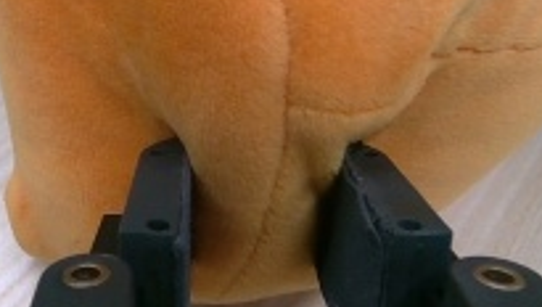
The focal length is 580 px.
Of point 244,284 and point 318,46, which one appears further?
point 244,284

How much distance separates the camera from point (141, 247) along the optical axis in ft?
0.233

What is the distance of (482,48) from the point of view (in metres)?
0.097

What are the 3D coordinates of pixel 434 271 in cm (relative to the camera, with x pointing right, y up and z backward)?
(1.9, -1.4, -6.9)

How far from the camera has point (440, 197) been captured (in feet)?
0.409

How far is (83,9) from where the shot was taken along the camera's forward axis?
0.080 meters

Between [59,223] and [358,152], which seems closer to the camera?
[358,152]

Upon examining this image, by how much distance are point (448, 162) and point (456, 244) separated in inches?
2.09

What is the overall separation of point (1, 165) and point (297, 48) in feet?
0.380

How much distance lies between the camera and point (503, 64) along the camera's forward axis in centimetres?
9.7

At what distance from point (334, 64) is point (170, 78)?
2.3cm

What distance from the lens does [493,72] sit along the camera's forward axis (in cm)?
9.7

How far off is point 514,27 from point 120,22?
0.065 m

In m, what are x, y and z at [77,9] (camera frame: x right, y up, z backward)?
(-0.028, 0.021, -0.080)

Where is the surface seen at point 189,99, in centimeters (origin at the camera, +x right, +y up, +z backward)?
(-1.2, 0.8, -8.0)

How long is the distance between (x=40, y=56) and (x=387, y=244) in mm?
59

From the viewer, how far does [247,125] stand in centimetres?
8.0

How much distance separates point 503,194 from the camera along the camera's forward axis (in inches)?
6.63

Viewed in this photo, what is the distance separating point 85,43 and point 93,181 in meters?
0.027

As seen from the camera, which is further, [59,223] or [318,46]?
[59,223]

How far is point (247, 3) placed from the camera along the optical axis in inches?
2.91
